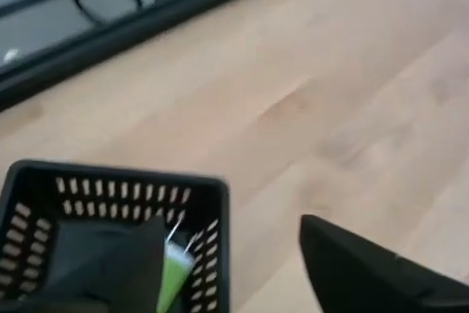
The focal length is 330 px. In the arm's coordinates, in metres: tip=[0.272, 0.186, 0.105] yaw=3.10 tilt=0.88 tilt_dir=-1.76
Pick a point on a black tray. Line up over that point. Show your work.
Black tray: pixel (114, 185)
Where the gripper would land: (188, 282)
Offset right in the picture ≈ -0.047 m
Offset up in the picture ≈ 0.045 m
Picture right, in the arm's axes = (cos(yaw), sin(yaw)) = (cos(3.10), sin(3.10)) = (-0.999, 0.042)
Picture up, in the arm's axes = (-sin(yaw), cos(yaw)) = (-0.042, -0.999)
Move = offset right × picture right + offset up × picture up = -0.047 × (-0.999, 0.042) + 0.045 × (-0.042, -0.999) = (0.045, -0.047) m
New position = tip + move = (0.272, 0.186) + (0.045, -0.047) = (0.317, 0.139) m
Distance to move = √(0.045² + (-0.047)²) = 0.065 m
Lined up before moving (within 0.02 m)? 0.065 ≥ 0.02, so no
